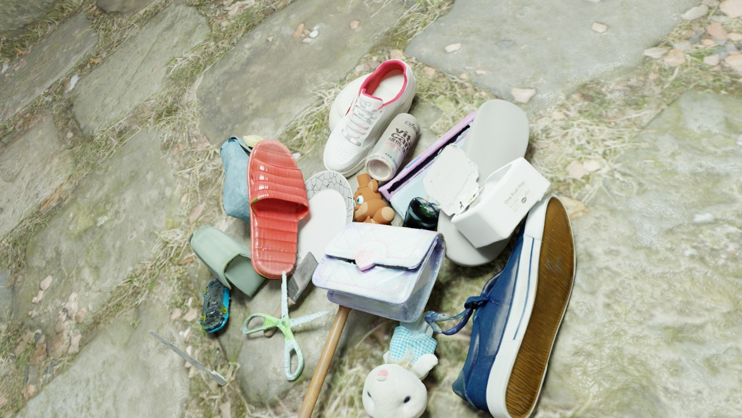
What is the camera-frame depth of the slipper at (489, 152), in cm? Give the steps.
Opposite edges: (499, 99), (466, 266)
True size across the view ≈ 25.5 cm
Size in pixels = √((499 − 466)² + (266 − 99)²) = 170 px
Focal length ≈ 530 px
Depth = focal length × true size / size in pixels = 530 × 25.5 / 170 = 79.5 cm
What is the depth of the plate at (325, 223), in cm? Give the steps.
Opposite edges: (329, 170), (318, 261)
True size across the view ≈ 15.5 cm
Size in pixels = √((329 − 318)² + (261 − 170)²) = 92 px
Depth = focal length × true size / size in pixels = 530 × 15.5 / 92 = 89.3 cm
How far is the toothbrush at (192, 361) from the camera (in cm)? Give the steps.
Opposite edges: (152, 330), (225, 384)
True size across the view ≈ 13.5 cm
Size in pixels = √((225 − 152)² + (384 − 330)²) = 91 px
Depth = focal length × true size / size in pixels = 530 × 13.5 / 91 = 78.6 cm
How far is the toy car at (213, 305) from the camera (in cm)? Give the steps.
Opposite edges: (216, 279), (209, 333)
True size across the view ≈ 9.5 cm
Size in pixels = √((216 − 209)² + (333 − 279)²) = 54 px
Depth = focal length × true size / size in pixels = 530 × 9.5 / 54 = 93.2 cm
